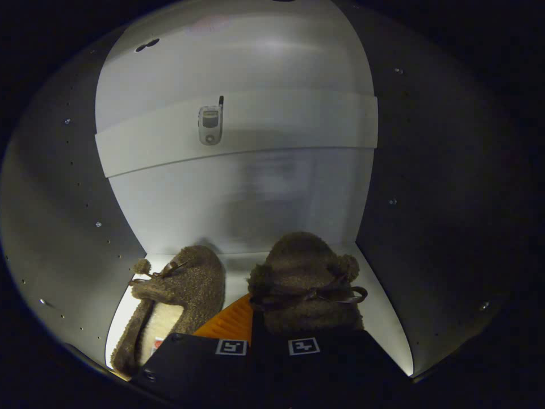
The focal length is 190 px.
1. Checking: how far is the white cabinet floor seen at (x=384, y=318) from my camera right now, in centimetres? Roughly is fine.
14cm.
2. depth of the pale back panel seen at (x=242, y=199) relative to the white shelf seen at (x=288, y=128), how much more
(in centimetres) Roughly is fine.
4cm.
3. Order the spot at (x=162, y=157) and the spot at (x=413, y=264) by distance to the camera: which is closest?
The spot at (x=413, y=264).
4. Estimate the camera's range to the small silver flip phone seen at (x=210, y=124). (in centimetres) Roughly is fine.
16cm.
5. Give me the depth of the spot at (x=276, y=208). (in centimetres) Roughly is fine.
22cm.
6. Could you estimate how far the spot at (x=173, y=218) is from the camera, in centimetres? Roughly is fine.
22cm.
7. The spot at (x=266, y=88) closer than the spot at (x=369, y=172)?
Yes.
